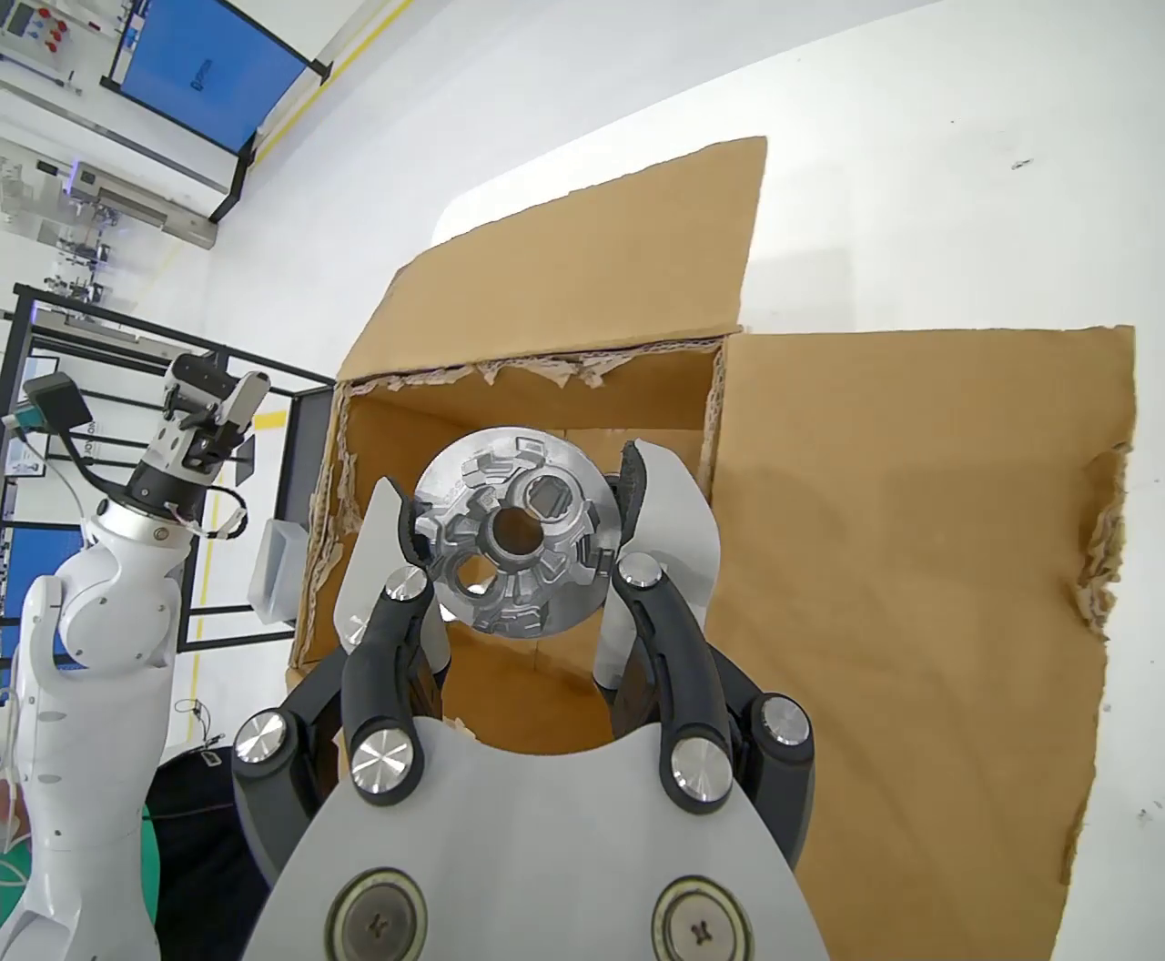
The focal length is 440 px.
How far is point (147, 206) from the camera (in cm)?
318.6
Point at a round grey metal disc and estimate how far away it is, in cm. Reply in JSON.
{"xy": [511, 543], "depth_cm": 12.0}
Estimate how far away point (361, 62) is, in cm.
244.2
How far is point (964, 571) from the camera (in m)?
0.12
